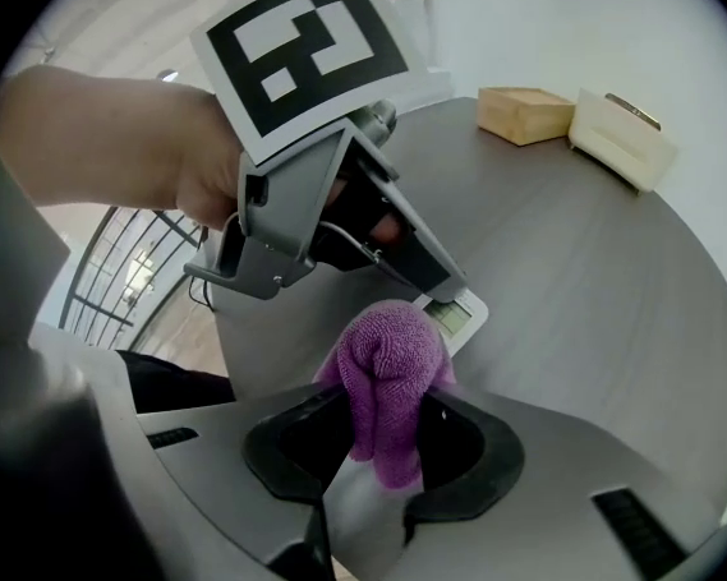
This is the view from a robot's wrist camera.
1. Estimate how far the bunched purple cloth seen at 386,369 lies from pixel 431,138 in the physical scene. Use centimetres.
40.0 centimetres
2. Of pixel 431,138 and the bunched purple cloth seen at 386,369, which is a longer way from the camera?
Pixel 431,138
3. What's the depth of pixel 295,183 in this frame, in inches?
2.8 inches
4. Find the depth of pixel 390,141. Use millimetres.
313 millimetres
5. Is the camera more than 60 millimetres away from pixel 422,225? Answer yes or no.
Yes
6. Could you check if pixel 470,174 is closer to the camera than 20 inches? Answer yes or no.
Yes
